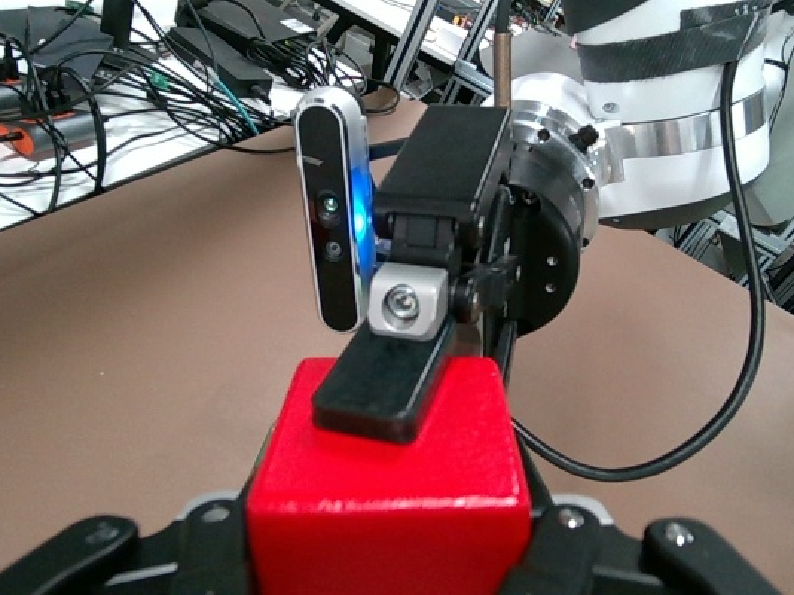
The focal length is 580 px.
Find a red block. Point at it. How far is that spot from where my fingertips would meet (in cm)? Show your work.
Where the fingertips would meet: pixel (401, 462), depth ≈ 16.4 cm
Red block: pixel (351, 513), depth ≈ 9.6 cm
Ahead = object depth − fingertip depth = 9.6 − 16.4 = -6.8 cm
Right of the fingertips ≈ -0.4 cm
Down from the fingertips ≈ -1.7 cm
Straight-line distance = √(ahead² + right² + down²) = √((-6.8)² + (-0.4)² + (-1.7)²) = 7.0 cm
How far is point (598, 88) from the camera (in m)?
0.288
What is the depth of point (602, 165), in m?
0.291
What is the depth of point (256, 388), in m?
0.517
